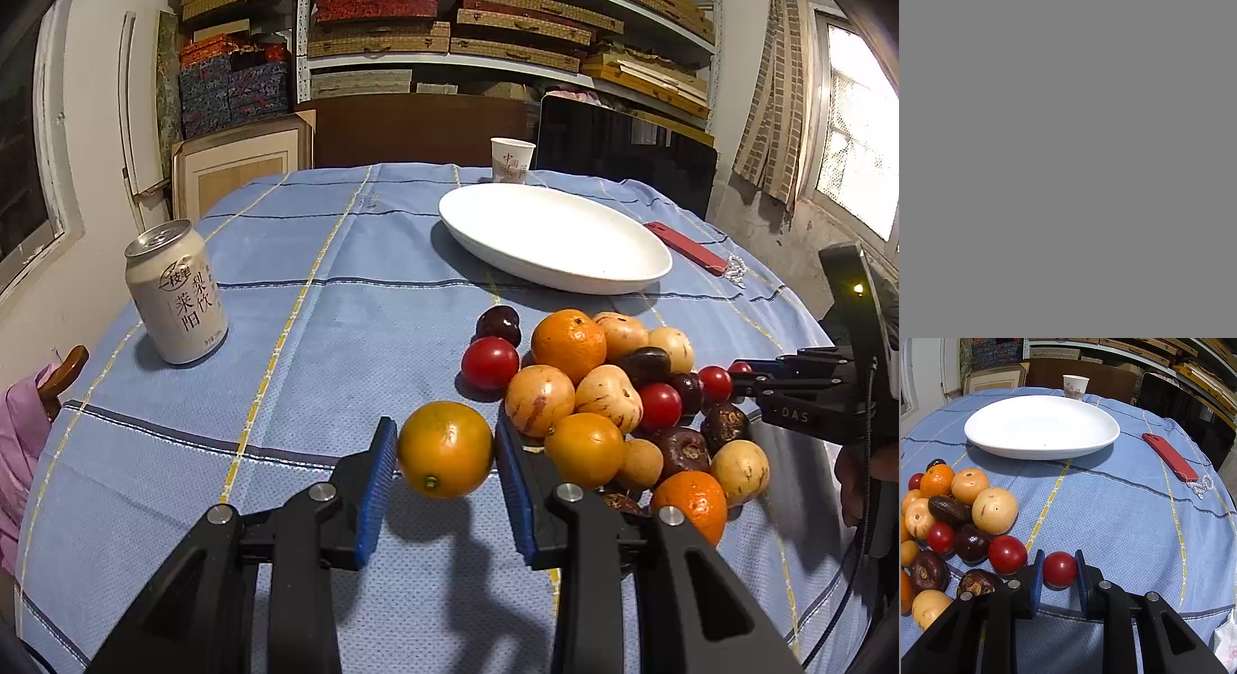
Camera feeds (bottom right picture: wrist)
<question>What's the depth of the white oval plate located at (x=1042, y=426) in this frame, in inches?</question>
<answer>10.1 in</answer>
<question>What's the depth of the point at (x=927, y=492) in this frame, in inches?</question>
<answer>4.5 in</answer>
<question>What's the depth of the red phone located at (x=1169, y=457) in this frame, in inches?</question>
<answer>10.3 in</answer>
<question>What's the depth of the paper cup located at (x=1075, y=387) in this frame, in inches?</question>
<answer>13.4 in</answer>
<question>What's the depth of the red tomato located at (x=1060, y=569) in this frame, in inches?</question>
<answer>4.0 in</answer>
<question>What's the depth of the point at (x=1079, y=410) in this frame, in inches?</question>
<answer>11.7 in</answer>
